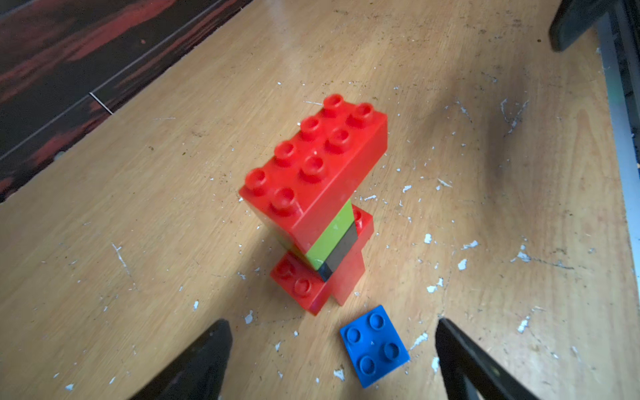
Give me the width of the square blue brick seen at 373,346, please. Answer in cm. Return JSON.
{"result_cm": 3.2}
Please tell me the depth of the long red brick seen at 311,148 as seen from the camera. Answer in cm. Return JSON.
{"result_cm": 9.0}
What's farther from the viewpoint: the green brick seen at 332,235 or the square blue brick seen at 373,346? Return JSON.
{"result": "square blue brick"}
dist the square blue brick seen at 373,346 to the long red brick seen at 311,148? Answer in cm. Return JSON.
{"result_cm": 11.6}
